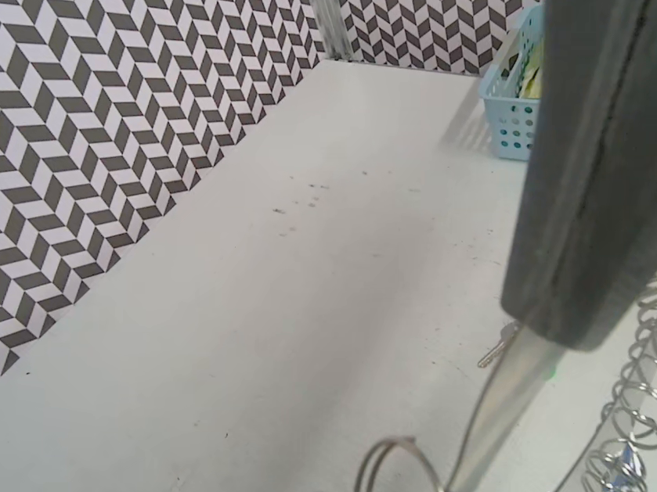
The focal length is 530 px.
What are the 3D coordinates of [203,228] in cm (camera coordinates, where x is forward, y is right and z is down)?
(65.5, -14.7, -1.9)

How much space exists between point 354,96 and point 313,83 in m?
0.09

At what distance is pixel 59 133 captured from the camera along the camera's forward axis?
0.56 meters

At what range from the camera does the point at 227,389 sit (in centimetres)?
49.7

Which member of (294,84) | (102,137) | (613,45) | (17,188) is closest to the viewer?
(613,45)

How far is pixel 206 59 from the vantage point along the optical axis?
67.5 centimetres

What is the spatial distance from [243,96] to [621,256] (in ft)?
2.32

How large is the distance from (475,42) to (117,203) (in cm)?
51.5

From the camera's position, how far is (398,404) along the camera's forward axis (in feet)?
1.43

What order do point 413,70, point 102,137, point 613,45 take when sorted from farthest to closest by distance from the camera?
point 413,70, point 102,137, point 613,45

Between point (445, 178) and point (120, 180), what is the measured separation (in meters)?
0.38

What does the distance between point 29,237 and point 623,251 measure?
0.61 m

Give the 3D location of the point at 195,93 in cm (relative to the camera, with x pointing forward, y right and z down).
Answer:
(67.7, -16.6, -18.3)

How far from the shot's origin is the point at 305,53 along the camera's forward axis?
2.660 ft

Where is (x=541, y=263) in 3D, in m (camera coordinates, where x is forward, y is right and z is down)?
(0.087, 0.036, 0.003)

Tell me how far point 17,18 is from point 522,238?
56.4 cm

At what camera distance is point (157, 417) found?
503 mm

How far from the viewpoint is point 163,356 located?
1.789 ft

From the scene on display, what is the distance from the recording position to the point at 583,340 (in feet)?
0.29

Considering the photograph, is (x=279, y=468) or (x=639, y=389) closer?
(x=639, y=389)

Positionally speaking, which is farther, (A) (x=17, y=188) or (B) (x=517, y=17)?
(B) (x=517, y=17)

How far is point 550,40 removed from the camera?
0.257ft

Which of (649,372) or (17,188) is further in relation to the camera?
(17,188)
